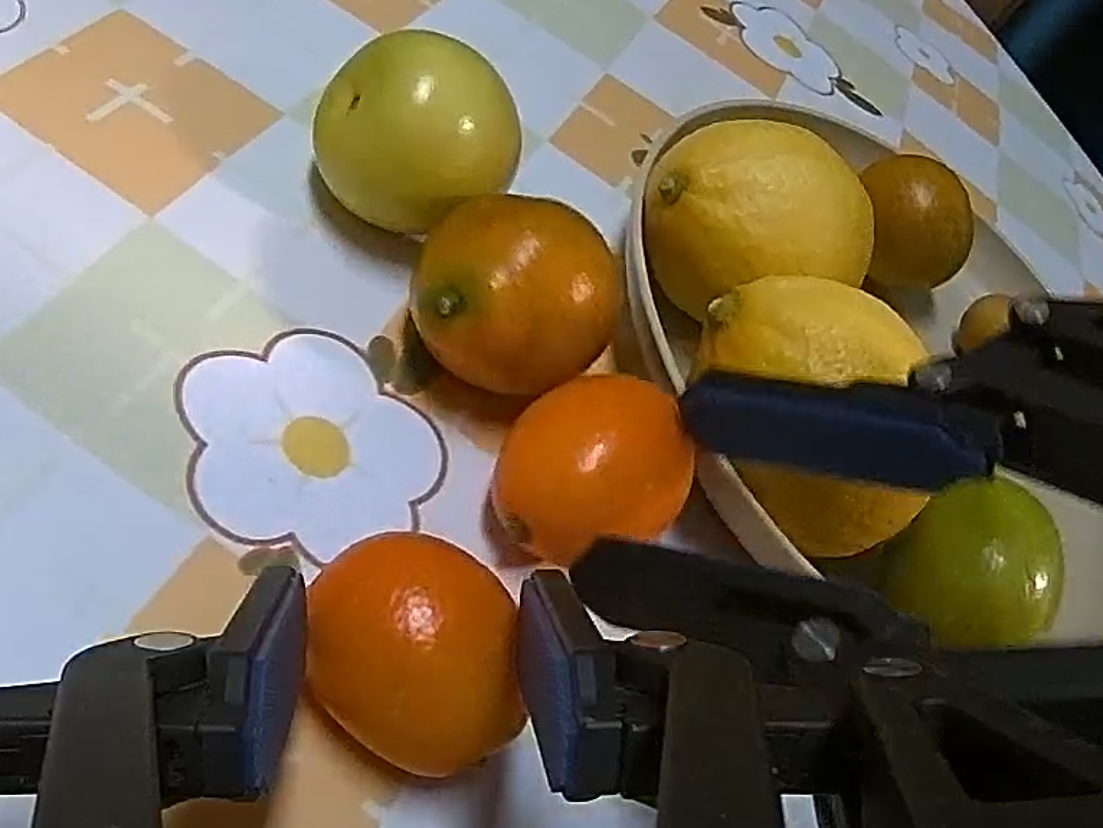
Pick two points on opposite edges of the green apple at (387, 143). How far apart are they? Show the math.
Physical size: about 4.8 cm
Edges: (318, 183), (502, 79)
Size in pixels = sqrt((502 - 318)^2 + (183 - 79)^2) = 211 px
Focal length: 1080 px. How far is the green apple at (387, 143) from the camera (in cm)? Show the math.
Distance from the camera = focal length * physical size / size in pixels = 1080 * 4.8 / 211 = 24.6 cm
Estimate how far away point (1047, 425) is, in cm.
15.8
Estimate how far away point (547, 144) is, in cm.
30.2
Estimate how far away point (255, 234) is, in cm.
23.9
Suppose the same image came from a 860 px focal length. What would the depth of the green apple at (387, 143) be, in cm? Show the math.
Distance from the camera = focal length * physical size / size in pixels = 860 * 4.8 / 211 = 19.6 cm
